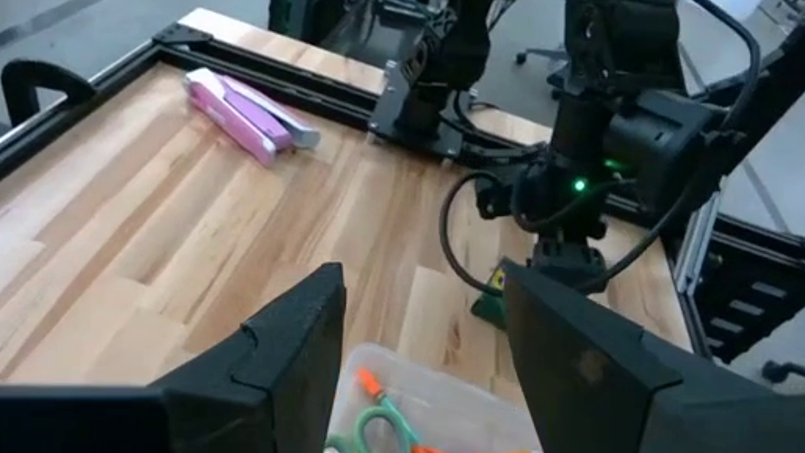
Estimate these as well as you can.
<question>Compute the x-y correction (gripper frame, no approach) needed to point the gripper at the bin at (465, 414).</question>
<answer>To center the bin at (465, 414) on the tool axis, the gripper moves 0.056 meters right and 0.259 meters down.</answer>
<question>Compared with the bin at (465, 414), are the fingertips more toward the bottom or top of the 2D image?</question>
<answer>The fingertips are nearer the top of the 2D image than the bin at (465, 414).</answer>
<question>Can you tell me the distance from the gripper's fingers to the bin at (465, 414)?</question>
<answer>The fingertips are 0.360 meters from the bin at (465, 414).</answer>
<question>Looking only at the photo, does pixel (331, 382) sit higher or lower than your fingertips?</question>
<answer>In the photo, pixel (331, 382) appears lower than the fingertips.</answer>
